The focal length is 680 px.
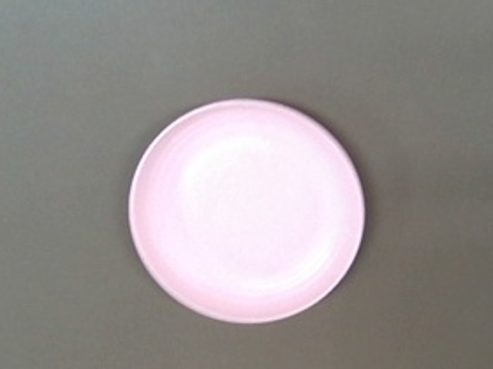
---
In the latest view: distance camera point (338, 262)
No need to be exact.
59 centimetres
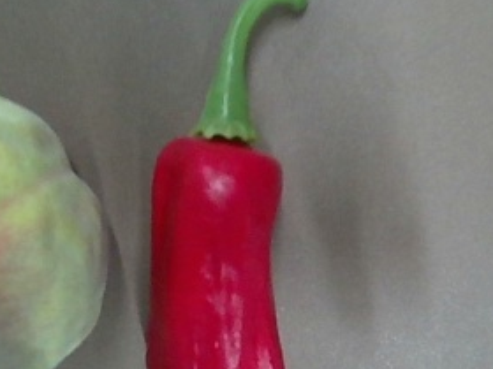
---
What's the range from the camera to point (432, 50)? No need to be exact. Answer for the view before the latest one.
55 centimetres
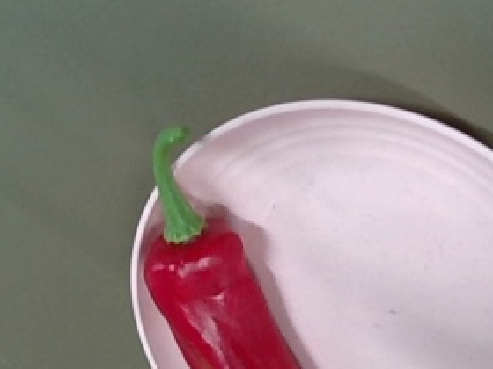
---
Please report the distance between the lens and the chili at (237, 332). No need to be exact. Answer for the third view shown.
28 centimetres
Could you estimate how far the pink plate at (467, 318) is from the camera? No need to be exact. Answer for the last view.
26 centimetres
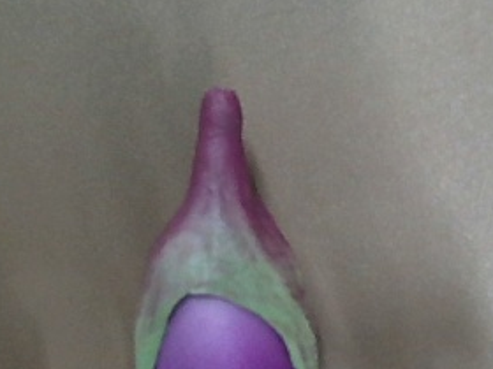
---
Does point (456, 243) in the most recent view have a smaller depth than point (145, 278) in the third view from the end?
yes
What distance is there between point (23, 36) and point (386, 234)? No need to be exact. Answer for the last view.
9 centimetres
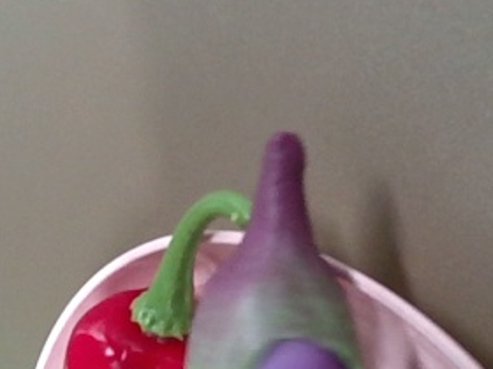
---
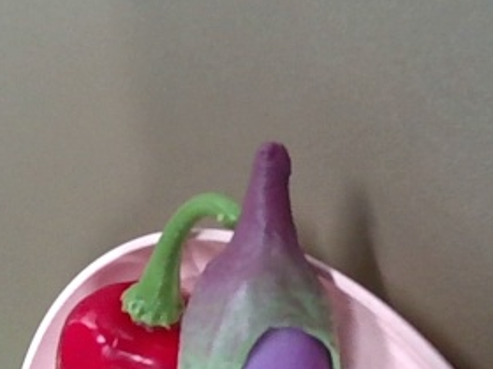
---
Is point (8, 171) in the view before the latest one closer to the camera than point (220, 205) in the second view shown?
no
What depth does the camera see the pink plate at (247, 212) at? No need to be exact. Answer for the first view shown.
60 centimetres
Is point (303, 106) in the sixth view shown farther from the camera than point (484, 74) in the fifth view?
yes
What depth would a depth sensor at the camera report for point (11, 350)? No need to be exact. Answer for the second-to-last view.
29 centimetres
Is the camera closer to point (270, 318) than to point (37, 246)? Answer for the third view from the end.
yes
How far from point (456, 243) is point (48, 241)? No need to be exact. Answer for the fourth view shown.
10 centimetres
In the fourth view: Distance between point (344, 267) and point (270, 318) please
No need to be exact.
3 centimetres
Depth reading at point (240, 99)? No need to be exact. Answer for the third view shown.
28 centimetres
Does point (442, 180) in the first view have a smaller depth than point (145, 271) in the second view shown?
no
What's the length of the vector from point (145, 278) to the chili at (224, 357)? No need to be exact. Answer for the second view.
5 centimetres
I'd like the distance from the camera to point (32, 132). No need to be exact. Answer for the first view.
61 centimetres
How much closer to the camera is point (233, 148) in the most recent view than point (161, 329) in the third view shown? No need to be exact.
10 centimetres
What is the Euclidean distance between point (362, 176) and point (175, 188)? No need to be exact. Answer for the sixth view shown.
7 centimetres
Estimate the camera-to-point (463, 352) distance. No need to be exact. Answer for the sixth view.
17 centimetres
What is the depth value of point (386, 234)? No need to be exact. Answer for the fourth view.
15 centimetres
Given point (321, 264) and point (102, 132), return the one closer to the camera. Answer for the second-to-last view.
point (321, 264)
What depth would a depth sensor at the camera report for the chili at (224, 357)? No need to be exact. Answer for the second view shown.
16 centimetres
